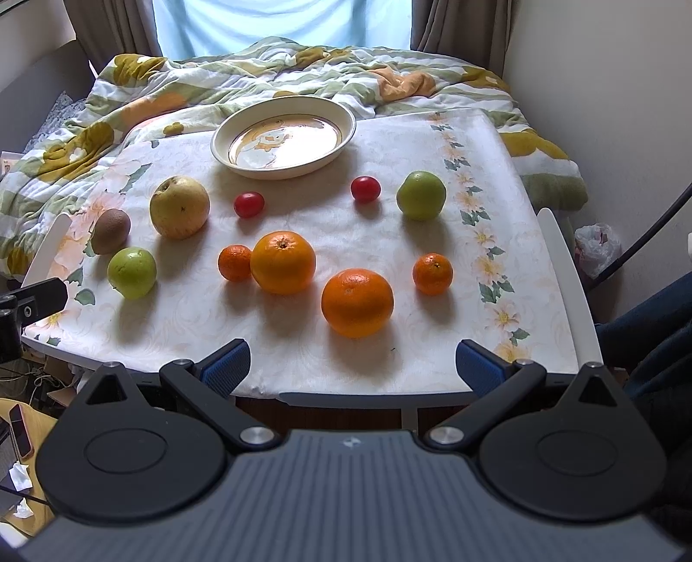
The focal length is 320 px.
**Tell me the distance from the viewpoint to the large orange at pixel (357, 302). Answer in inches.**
9.4

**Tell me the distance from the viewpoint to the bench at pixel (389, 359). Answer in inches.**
9.9

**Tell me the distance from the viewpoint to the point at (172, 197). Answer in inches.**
11.3

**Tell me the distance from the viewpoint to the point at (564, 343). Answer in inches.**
9.6

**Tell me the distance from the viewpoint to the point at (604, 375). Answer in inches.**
2.6

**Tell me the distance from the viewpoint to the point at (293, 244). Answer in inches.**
10.4

